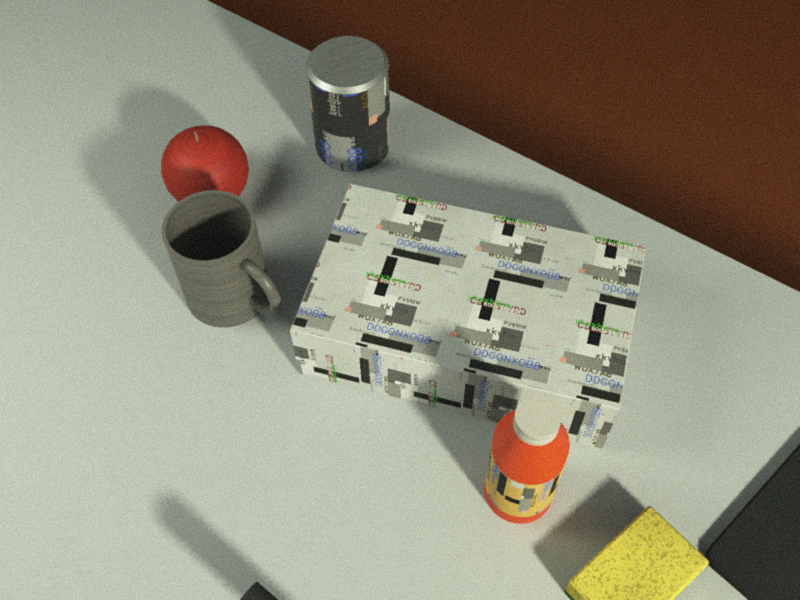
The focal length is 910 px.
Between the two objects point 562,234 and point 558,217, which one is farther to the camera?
point 558,217

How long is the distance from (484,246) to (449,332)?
0.088 m

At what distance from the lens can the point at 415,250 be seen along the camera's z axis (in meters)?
0.741

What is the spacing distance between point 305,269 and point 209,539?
0.834 ft

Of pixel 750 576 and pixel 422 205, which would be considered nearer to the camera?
pixel 750 576

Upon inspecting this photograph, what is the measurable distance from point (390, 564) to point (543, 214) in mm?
357

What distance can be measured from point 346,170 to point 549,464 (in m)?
0.385

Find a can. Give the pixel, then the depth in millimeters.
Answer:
(350,103), 799 millimeters

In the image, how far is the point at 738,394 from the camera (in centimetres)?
74.5

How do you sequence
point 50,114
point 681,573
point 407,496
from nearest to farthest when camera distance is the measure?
point 681,573 < point 407,496 < point 50,114

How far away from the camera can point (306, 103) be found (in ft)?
3.058

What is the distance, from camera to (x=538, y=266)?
2.398 feet

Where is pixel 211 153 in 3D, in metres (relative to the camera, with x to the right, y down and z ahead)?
(-0.166, -0.129, 0.801)

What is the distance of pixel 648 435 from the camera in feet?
2.379

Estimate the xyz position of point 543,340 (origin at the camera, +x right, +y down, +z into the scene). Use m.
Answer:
(0.109, 0.031, 0.693)

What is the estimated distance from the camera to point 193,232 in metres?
0.774

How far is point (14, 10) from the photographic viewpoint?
3.333 ft

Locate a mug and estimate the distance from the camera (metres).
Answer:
(227, 277), 0.727 metres

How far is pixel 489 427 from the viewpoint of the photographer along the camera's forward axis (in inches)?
28.75
